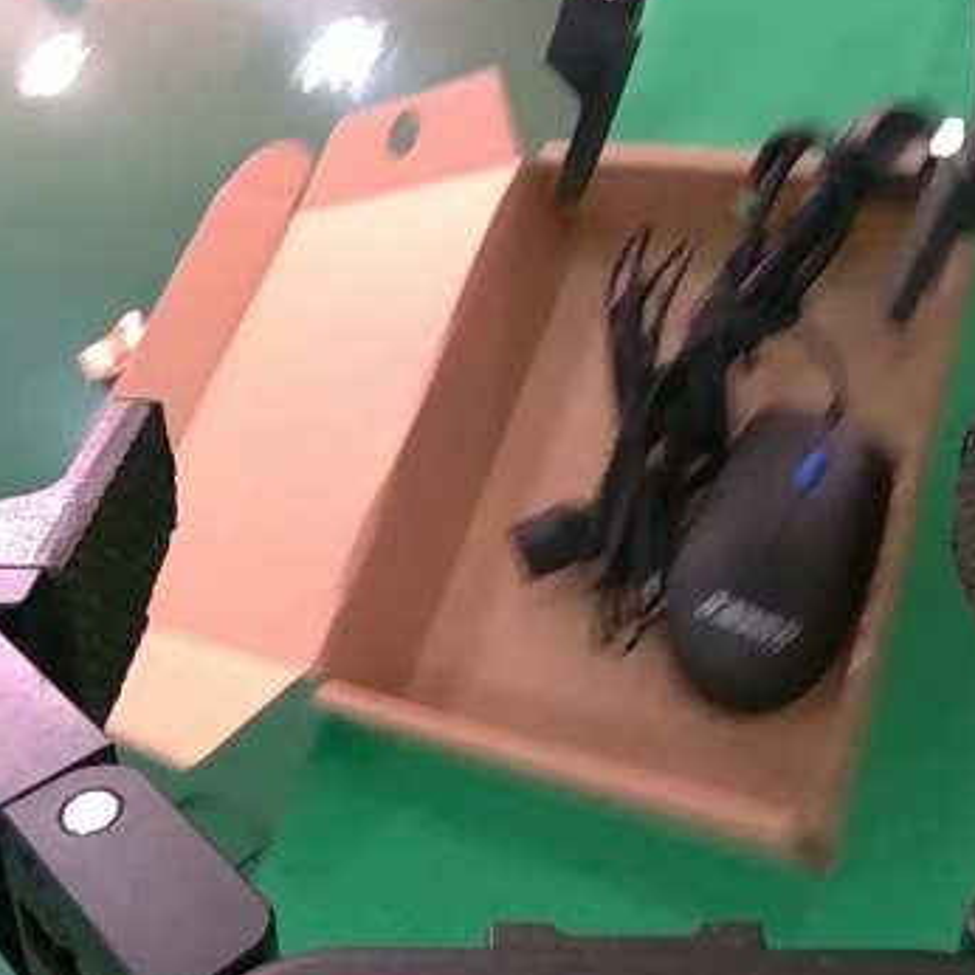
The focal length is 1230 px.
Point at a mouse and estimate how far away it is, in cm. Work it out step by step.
Location: (765, 581)
Endpoints: (715, 702), (840, 421)
Span in pixels = sqrt((840 - 715)**2 + (702 - 421)**2) = 308 px
Physical span ~ 10.2 cm
Depth = focal length * physical span / span in pixels = 1230 * 10.2 / 308 = 40.7 cm
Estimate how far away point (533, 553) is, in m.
0.444
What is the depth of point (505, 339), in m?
0.513
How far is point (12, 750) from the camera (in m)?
0.094
